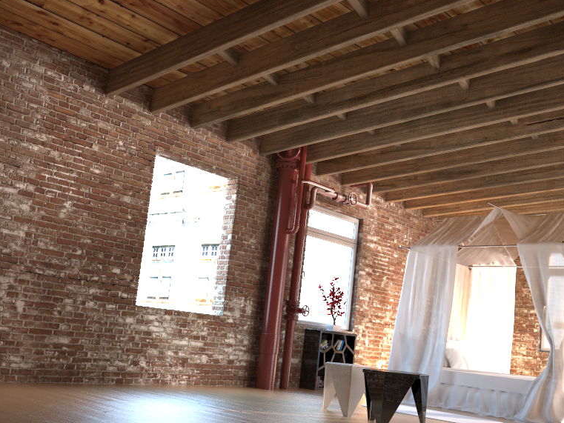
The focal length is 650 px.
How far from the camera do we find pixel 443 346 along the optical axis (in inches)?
325

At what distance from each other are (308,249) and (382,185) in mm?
1662

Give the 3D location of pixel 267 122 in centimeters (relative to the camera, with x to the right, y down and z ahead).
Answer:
(-18, -107, 801)

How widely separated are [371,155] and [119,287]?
387 centimetres

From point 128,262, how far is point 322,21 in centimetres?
336

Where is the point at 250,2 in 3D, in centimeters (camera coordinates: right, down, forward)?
(-27, -178, 574)

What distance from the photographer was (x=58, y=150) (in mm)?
6826

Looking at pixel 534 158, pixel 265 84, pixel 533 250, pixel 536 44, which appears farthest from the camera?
pixel 534 158

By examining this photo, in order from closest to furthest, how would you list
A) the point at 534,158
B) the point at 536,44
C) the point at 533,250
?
the point at 536,44, the point at 533,250, the point at 534,158

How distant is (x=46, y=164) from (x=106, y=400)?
2.54 m

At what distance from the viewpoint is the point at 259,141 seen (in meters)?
8.91

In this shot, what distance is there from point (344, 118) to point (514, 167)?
2614mm

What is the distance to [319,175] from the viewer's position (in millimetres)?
9681

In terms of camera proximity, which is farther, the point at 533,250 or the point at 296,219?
the point at 296,219

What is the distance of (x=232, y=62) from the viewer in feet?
21.8

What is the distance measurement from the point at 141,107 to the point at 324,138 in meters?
2.20

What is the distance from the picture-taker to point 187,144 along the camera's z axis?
802cm

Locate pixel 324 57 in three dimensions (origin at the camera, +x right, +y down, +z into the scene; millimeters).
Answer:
(417, -1525, 6619)

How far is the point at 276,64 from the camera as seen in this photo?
6.29 meters

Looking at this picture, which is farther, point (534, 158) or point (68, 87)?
point (534, 158)

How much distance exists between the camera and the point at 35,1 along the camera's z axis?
602cm

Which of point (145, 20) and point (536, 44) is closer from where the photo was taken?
point (536, 44)

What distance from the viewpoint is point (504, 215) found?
27.2 feet
